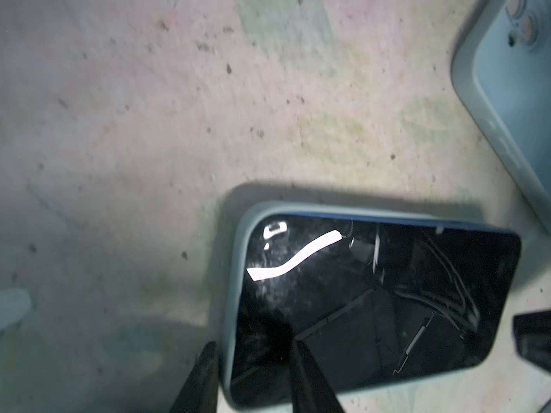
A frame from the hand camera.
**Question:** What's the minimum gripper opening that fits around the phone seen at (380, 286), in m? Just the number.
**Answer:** 0.073

